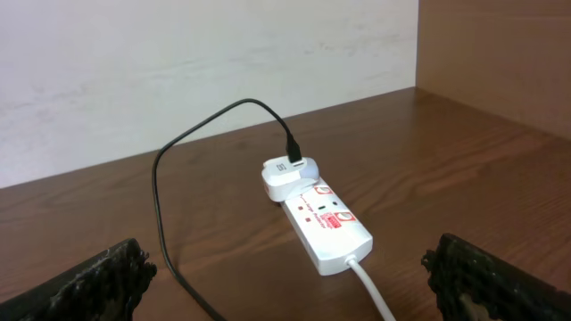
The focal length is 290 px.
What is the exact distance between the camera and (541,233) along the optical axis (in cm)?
28.8

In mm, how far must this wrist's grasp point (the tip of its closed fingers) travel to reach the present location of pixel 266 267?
216

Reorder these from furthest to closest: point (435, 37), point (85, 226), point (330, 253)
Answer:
point (435, 37) > point (85, 226) > point (330, 253)

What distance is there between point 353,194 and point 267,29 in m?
0.361

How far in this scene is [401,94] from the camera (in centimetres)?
68.2

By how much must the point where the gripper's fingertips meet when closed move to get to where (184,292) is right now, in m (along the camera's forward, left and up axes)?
(0.191, 0.098, -0.098)

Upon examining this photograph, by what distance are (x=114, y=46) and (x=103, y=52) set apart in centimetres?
2.0

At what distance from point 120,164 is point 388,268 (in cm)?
51.6

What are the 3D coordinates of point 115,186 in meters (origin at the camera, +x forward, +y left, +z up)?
(0.494, 0.287, -0.047)

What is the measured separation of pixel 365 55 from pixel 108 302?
0.665 metres

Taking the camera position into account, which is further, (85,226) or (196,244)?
(85,226)

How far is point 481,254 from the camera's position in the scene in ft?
0.247

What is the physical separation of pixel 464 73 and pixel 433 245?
44.9 centimetres

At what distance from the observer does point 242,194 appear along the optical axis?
1.362 ft

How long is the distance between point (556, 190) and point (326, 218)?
27.8 cm

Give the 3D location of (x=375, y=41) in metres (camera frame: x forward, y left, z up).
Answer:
(0.633, -0.203, 0.259)

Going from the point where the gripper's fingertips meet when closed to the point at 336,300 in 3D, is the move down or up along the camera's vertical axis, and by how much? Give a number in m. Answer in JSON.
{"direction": "down", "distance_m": 0.090}

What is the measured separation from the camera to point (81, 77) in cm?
48.6

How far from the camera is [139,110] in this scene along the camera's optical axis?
539mm

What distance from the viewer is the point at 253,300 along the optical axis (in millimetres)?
267

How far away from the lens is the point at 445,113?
0.558 meters

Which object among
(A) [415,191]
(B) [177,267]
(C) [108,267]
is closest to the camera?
(C) [108,267]

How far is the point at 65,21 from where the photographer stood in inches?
17.70

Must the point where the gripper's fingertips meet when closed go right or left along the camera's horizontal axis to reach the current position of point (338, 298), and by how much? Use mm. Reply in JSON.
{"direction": "right", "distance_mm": 50}

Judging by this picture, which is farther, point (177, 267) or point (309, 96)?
point (309, 96)

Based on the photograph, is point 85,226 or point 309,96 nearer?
point 85,226

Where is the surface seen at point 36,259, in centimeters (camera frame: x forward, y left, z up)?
(36.7, 31.6, -12.9)
